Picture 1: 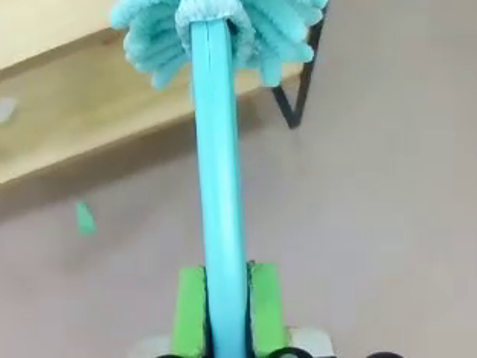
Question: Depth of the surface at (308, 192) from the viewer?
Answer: 24.8in.

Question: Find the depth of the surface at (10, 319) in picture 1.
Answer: 23.6in.

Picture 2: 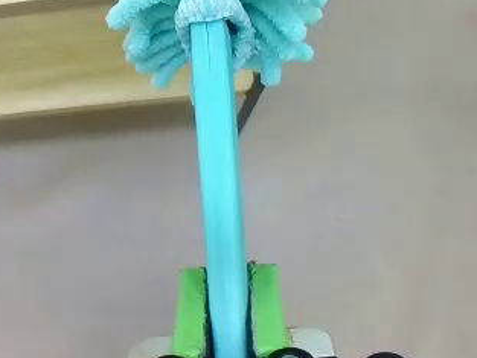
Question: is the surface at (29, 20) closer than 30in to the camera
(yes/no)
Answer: Yes.

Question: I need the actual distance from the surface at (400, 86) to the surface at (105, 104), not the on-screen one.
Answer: 13.9in.

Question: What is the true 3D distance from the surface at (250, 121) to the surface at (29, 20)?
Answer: 10.2in.

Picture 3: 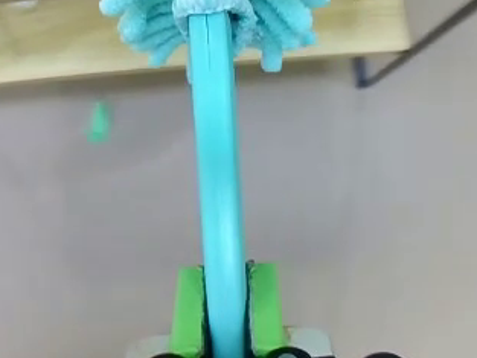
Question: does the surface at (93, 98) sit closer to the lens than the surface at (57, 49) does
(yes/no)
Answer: No.

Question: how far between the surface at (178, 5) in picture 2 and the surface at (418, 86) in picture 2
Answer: 21.1in.

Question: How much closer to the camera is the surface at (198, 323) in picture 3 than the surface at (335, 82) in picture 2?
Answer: 18.6in.

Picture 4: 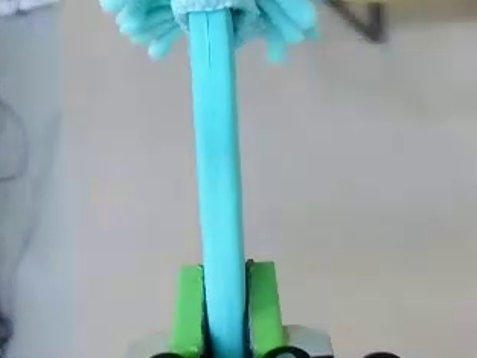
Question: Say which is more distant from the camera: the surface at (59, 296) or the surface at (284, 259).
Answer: The surface at (59, 296).

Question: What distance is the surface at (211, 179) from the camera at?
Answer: 4.9in.

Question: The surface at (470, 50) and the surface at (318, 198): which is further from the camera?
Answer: The surface at (318, 198).

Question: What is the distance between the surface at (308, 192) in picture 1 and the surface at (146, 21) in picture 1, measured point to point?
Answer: 20.1in.

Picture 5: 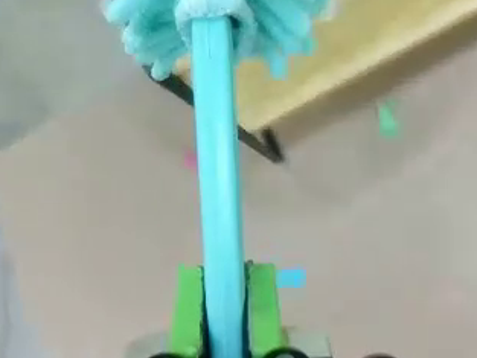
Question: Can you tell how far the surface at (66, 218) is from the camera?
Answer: 28.3in.

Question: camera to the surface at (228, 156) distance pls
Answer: 4.9in.

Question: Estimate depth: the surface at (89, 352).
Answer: 27.1in.

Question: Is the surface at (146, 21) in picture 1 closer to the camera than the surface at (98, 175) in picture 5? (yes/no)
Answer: Yes.

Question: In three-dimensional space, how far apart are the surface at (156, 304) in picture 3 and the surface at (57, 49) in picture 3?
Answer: 11.0in.

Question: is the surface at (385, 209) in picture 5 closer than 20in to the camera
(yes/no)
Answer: No.

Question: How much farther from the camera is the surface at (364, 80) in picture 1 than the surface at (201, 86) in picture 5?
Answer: 21.0in.

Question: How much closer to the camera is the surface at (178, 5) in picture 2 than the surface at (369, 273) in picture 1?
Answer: 18.9in.

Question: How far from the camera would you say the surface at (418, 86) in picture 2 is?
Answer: 24.0in.

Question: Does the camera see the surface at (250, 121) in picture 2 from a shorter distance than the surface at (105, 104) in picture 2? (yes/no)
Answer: No.

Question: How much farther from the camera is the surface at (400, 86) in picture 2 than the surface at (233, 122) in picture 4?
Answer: 18.9in.

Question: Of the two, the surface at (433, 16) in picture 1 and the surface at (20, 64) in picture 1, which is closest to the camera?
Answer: The surface at (20, 64) in picture 1.

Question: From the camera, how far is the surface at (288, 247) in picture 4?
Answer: 22.2in.

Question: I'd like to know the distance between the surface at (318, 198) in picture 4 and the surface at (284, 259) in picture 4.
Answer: 2.9in.

